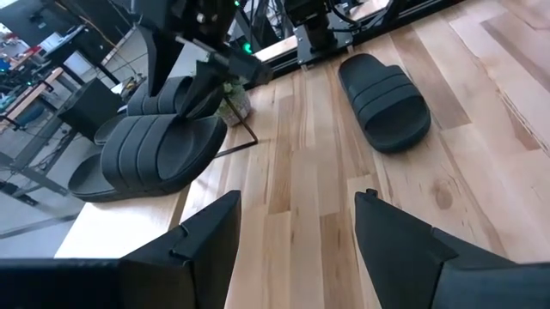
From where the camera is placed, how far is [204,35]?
29.9cm

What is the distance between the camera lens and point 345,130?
0.480 m

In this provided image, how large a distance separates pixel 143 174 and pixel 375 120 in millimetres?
321

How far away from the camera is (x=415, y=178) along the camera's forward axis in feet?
1.201

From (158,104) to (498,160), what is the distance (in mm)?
441

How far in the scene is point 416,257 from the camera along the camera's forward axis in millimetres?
66

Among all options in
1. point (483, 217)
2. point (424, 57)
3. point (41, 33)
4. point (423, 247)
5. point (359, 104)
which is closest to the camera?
point (423, 247)

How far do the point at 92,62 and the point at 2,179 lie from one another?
1853 millimetres

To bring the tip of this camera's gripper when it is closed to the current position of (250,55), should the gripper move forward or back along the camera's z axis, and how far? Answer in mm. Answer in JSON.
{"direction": "forward", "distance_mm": 196}

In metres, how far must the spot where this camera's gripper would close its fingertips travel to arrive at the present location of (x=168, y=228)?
0.242

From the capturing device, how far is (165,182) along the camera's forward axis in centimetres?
32.3

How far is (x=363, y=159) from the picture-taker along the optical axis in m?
0.425

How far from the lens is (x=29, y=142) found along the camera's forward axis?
9.400 ft

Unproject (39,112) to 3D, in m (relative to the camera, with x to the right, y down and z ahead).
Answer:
(-2.782, -0.517, 3.229)

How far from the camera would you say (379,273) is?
0.277 ft

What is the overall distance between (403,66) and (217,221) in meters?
0.538

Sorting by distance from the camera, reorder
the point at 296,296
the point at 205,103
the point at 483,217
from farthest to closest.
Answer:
1. the point at 205,103
2. the point at 296,296
3. the point at 483,217

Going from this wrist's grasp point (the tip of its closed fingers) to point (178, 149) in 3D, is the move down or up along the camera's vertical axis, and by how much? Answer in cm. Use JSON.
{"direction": "up", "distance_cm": 2.8}

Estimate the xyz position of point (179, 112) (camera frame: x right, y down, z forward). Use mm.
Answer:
(-130, -59, 371)

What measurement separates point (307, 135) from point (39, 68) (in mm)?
4017

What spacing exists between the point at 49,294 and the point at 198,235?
0.035 metres

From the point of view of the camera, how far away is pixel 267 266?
38.8 centimetres

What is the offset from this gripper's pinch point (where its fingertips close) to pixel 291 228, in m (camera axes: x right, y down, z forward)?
(0.012, 0.086, 0.299)

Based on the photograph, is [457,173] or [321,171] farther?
[321,171]

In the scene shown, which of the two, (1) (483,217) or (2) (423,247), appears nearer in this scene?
(2) (423,247)

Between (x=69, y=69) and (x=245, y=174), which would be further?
(x=69, y=69)

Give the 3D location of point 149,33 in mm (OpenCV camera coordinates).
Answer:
(-133, -128, 286)
